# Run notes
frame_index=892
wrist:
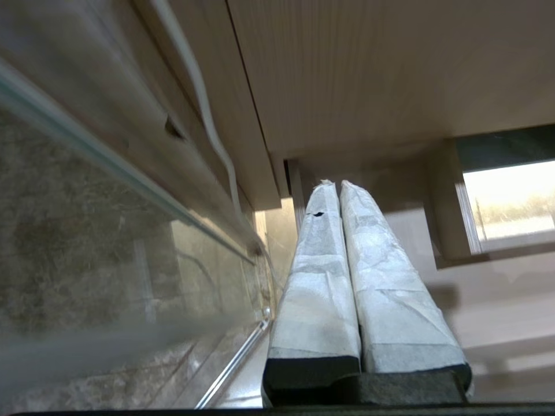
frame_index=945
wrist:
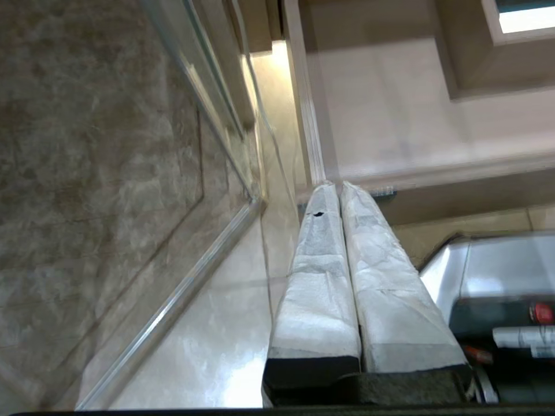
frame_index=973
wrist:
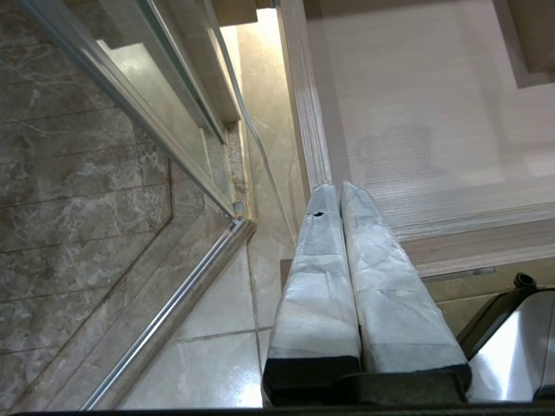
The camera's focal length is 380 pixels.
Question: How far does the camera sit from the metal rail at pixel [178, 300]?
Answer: About 49.3 centimetres

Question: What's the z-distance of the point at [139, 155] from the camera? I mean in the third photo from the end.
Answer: About 28.0 centimetres

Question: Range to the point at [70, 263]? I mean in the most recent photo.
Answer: About 52.7 centimetres

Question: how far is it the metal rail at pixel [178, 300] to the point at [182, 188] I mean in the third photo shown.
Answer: About 15.7 centimetres

